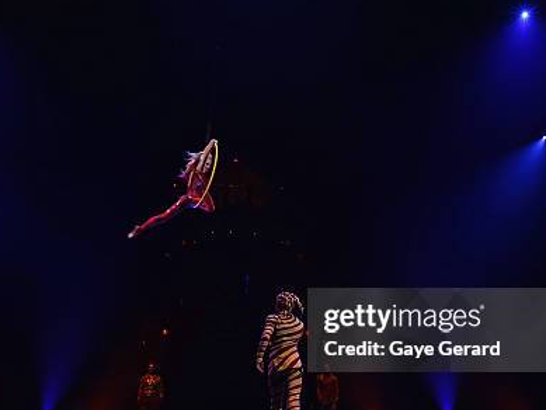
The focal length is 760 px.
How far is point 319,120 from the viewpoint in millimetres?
13606

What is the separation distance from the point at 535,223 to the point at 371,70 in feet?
13.2

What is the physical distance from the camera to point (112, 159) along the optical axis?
13394 millimetres

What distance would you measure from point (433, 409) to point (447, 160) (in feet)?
14.3

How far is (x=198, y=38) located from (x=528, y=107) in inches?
230

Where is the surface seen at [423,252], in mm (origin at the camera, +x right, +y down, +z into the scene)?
(2661, 839, 13619)

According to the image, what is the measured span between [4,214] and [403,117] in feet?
23.9

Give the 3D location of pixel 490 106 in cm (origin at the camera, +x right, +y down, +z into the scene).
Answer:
(380, -173, 1360)

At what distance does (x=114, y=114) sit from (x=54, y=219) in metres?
2.15

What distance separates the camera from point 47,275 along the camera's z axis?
43.1ft

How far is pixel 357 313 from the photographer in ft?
42.4

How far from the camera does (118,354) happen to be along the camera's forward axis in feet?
43.2

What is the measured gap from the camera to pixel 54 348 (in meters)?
12.9

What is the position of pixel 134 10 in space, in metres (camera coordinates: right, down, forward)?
(-2.33, -3.25, 12.71)

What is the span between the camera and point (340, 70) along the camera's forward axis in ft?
43.5

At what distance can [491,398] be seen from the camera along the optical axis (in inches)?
520

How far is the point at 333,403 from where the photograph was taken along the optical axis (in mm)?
12606

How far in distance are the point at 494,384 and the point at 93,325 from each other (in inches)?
277
